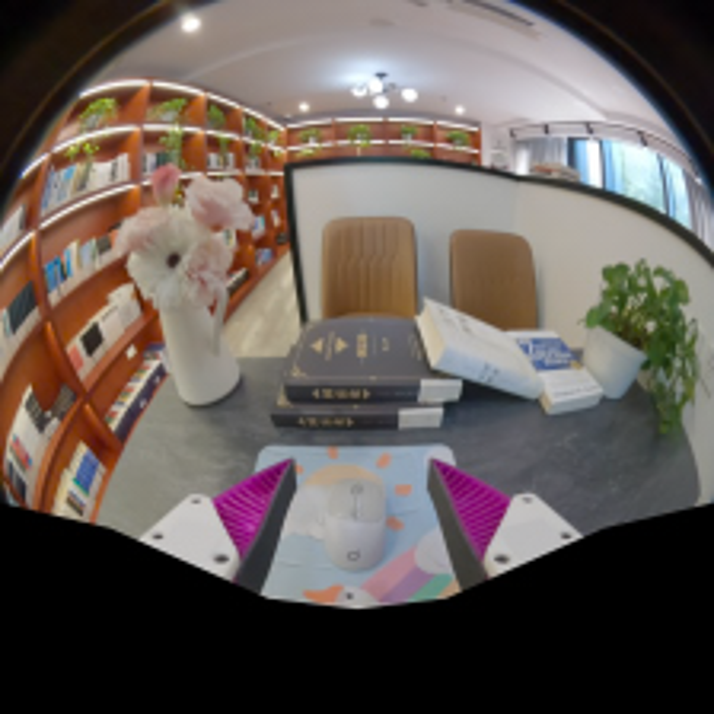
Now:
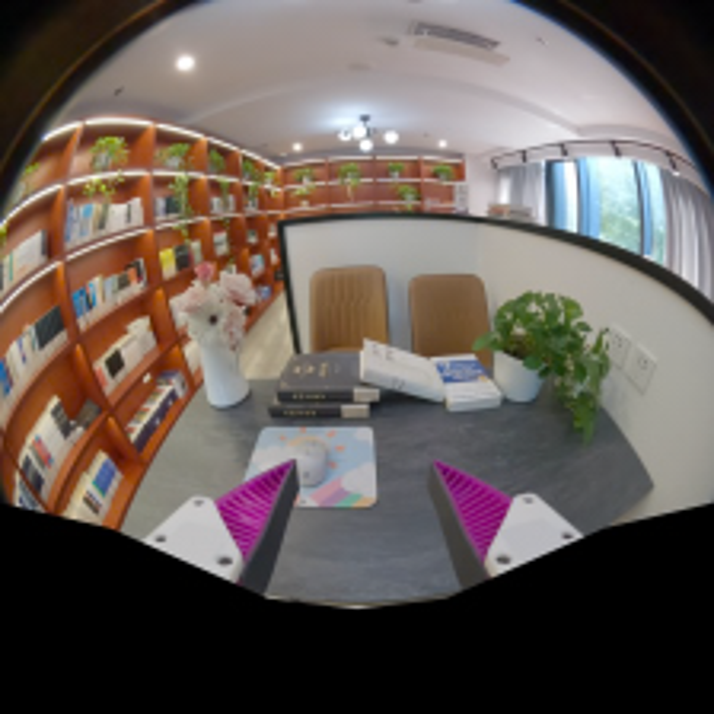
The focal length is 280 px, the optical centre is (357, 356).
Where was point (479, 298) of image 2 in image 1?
[527, 262]
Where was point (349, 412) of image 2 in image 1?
[410, 421]
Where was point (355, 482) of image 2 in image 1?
[437, 554]
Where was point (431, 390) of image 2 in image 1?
[528, 383]
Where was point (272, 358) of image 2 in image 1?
[272, 327]
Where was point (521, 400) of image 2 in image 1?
[614, 396]
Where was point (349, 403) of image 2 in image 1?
[411, 405]
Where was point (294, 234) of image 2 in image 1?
[303, 179]
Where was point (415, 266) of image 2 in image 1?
[448, 222]
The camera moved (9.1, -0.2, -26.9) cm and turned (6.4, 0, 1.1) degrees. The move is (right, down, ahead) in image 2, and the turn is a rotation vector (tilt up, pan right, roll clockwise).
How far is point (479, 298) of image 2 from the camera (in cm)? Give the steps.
In image 1: (527, 262)
Lens distortion: too large to triangulate
Depth ≈ 124.7 cm
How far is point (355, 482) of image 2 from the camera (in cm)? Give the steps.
In image 1: (437, 554)
Lens distortion: too large to triangulate
Depth ≈ 46.7 cm
